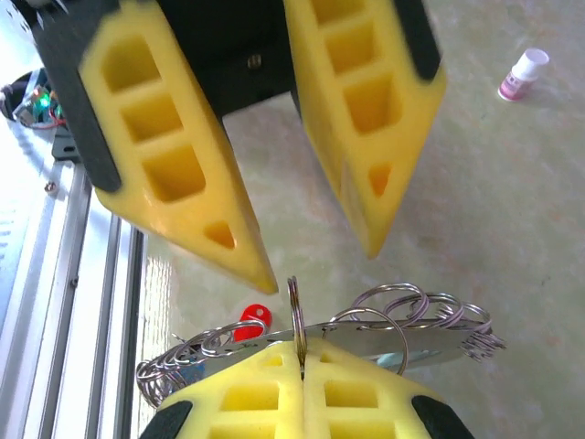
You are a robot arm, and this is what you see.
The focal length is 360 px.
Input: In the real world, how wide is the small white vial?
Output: 2.7 centimeters.
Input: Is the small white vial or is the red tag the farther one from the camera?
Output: The small white vial.
